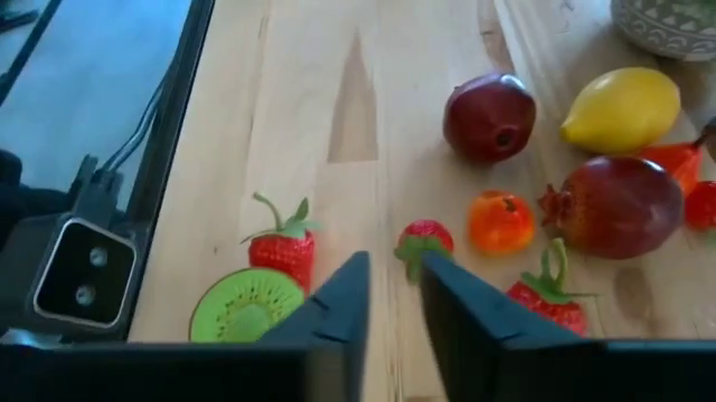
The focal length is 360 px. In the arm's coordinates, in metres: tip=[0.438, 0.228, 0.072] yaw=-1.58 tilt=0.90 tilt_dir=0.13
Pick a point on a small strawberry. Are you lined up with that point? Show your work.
Small strawberry: pixel (425, 241)
Where the gripper would land, going straight down: (413, 315)
Gap right in the image ~ 0.009 m
Gap up in the image ~ 0.029 m
Image right, in the arm's axes = (cos(yaw), sin(yaw)) = (cos(-1.58), sin(-1.58)) = (-0.009, -1.000)
Image up, in the arm's axes = (-sin(yaw), cos(yaw)) = (1.000, -0.009)
Move = gap right * image right + gap up * image up = 0.009 * (-0.009, -1.000) + 0.029 * (1.000, -0.009) = (0.029, -0.009) m
New position = tip + move = (0.438, 0.228) + (0.029, -0.009) = (0.467, 0.219) m
Length of the move = sqrt(0.029**2 + (-0.009)**2) = 0.030 m
Lined up (within 0.02 m)? 0.030 >= 0.02, so no
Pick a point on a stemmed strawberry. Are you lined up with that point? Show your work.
Stemmed strawberry: pixel (281, 248)
Where the gripper would land, going straight down: (413, 315)
Gap right in the image ~ -0.056 m
Gap up in the image ~ 0.025 m
Image right, in the arm's axes = (cos(yaw), sin(yaw)) = (cos(-1.58), sin(-1.58)) = (-0.009, -1.000)
Image up, in the arm's axes = (-sin(yaw), cos(yaw)) = (1.000, -0.009)
Move = gap right * image right + gap up * image up = -0.056 * (-0.009, -1.000) + 0.025 * (1.000, -0.009) = (0.026, 0.056) m
New position = tip + move = (0.438, 0.228) + (0.026, 0.056) = (0.464, 0.284) m
Length of the move = sqrt(0.026**2 + 0.056**2) = 0.062 m
Lined up (within 0.02 m)? 0.062 >= 0.02, so no
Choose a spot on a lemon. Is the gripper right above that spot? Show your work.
Lemon: pixel (619, 108)
Where the gripper would land, going straight down: (413, 315)
Gap right in the image ~ 0.106 m
Gap up in the image ~ 0.086 m
Image right, in the arm's axes = (cos(yaw), sin(yaw)) = (cos(-1.58), sin(-1.58)) = (-0.009, -1.000)
Image up, in the arm's axes = (-sin(yaw), cos(yaw)) = (1.000, -0.009)
Move = gap right * image right + gap up * image up = 0.106 * (-0.009, -1.000) + 0.086 * (1.000, -0.009) = (0.085, -0.107) m
New position = tip + move = (0.438, 0.228) + (0.085, -0.107) = (0.523, 0.121) m
Length of the move = sqrt(0.085**2 + (-0.107)**2) = 0.137 m
Lined up (within 0.02 m)? 0.137 >= 0.02, so no
